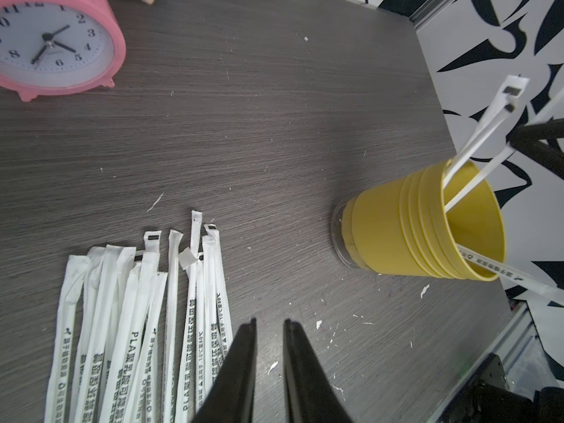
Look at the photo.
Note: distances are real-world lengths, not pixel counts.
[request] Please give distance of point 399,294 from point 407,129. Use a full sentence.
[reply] A string stretched from point 399,294 to point 407,129 would measure 31.8 centimeters.
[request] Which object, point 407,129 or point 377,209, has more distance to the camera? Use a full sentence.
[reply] Of point 407,129 and point 377,209, the one farther from the camera is point 407,129.
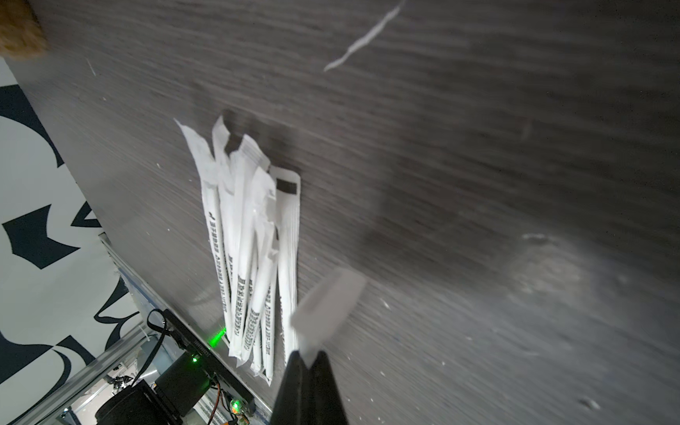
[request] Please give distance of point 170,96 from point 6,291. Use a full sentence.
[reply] A string stretched from point 170,96 to point 6,291 would measure 55.4 centimeters.
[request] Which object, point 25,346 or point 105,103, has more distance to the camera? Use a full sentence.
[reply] Of point 25,346 and point 105,103, the one farther from the camera is point 25,346.
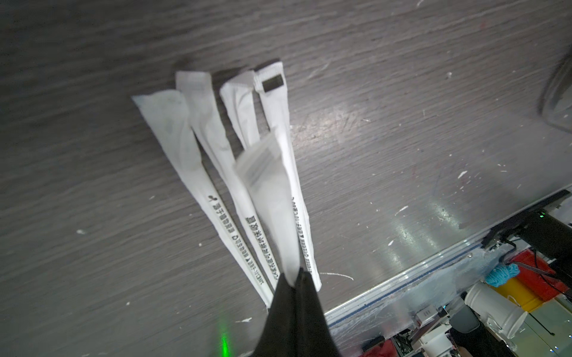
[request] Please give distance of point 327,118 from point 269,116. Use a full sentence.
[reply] A string stretched from point 327,118 to point 269,116 would measure 3.4 centimeters.
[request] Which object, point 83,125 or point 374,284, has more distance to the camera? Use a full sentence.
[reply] Of point 83,125 and point 374,284, the one farther from the camera is point 374,284.
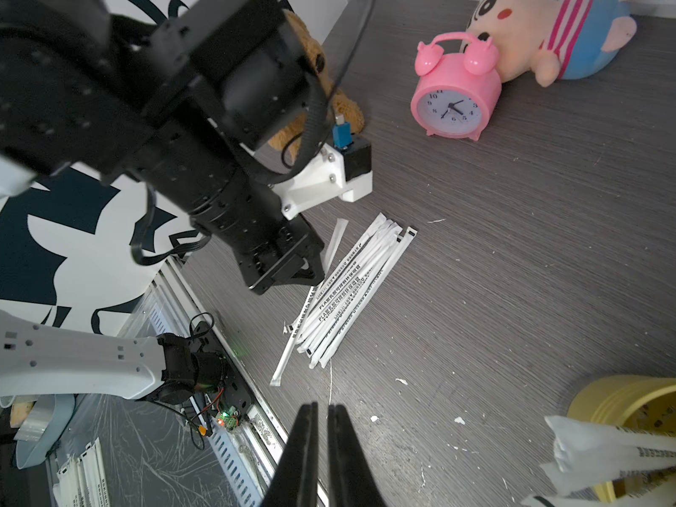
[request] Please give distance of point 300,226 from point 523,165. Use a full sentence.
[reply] A string stretched from point 300,226 to point 523,165 would measure 32.4 centimeters.
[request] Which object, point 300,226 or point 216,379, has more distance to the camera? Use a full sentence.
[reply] Of point 300,226 and point 216,379, the one farther from the camera is point 216,379.
